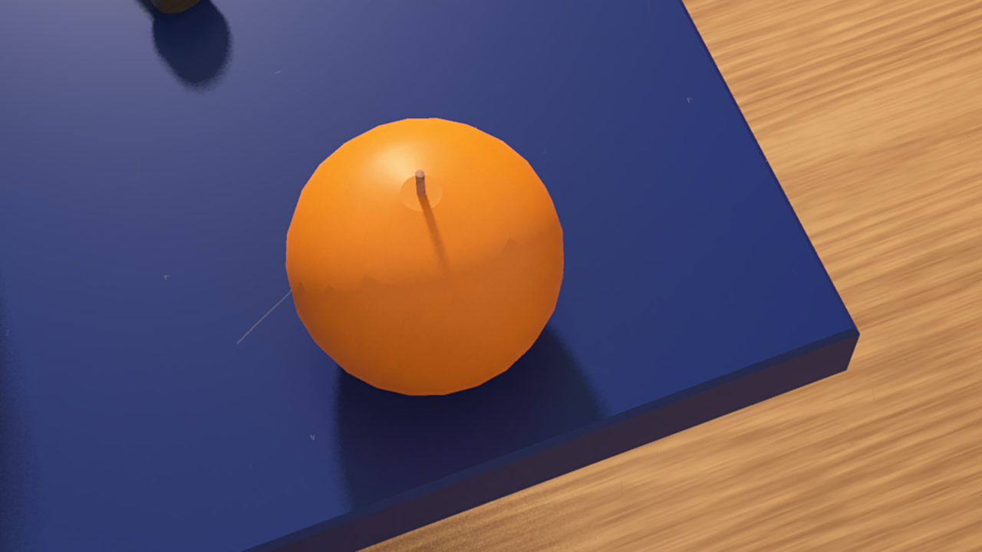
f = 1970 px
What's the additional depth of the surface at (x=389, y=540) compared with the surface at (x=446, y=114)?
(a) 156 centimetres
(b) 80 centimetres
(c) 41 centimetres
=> (b)
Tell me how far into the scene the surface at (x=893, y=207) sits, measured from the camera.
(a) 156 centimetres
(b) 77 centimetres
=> (a)
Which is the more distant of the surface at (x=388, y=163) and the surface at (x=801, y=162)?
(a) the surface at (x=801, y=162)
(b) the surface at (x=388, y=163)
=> (a)
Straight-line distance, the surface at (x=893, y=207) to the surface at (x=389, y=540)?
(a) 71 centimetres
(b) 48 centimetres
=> (b)
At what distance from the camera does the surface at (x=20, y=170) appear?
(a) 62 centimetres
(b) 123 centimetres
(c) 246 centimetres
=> (a)
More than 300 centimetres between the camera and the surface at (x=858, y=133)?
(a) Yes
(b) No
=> (b)
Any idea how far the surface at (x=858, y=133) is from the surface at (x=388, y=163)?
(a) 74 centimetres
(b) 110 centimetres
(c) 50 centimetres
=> (b)
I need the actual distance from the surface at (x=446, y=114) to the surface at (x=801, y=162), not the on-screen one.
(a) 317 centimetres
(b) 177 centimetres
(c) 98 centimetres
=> (c)
